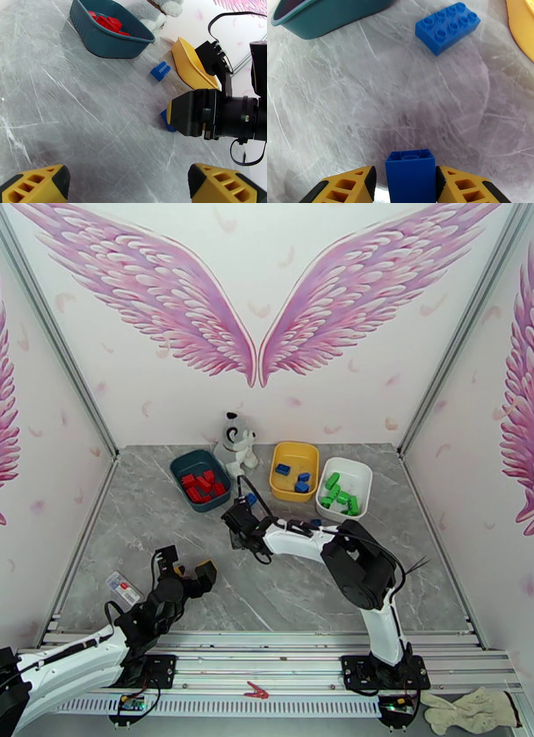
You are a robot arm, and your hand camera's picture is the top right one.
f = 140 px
Seen from the camera, the desk at pixel [350, 100] lies at a depth of 121 millimeters.
The distance separating pixel [384, 129] and the desk at pixel [350, 100] is roughly 41 millimeters.
Measured from the camera, pixel [510, 132] is 110 millimeters away.
From the viewpoint of this photo, pixel [423, 81] is 120 millimeters away.
Depth comparison of pixel [384, 129] and pixel [401, 194]: the farther is pixel [384, 129].
From the lens, pixel [385, 109] is about 118 millimeters away.
